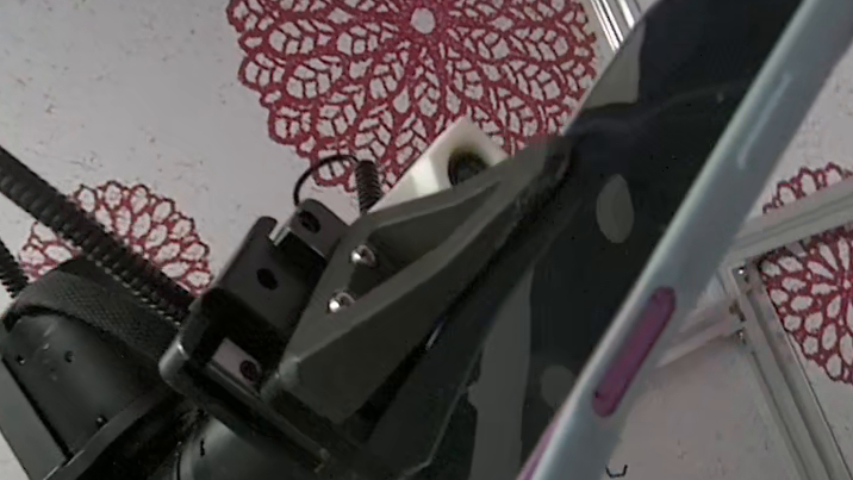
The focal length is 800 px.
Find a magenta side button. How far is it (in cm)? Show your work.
Position in the image: (658, 311)
Edge pixels: (597, 413), (671, 289)
Size in pixels = √((671 − 597)² + (413 − 289)²) = 144 px
Real size ≈ 2.1 cm
Depth = focal length × real size ÷ size in pixels = 800 × 2.1 ÷ 144 = 11.7 cm
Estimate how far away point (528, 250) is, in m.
0.188
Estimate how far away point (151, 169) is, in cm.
73.5
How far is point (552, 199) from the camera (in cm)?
18.9
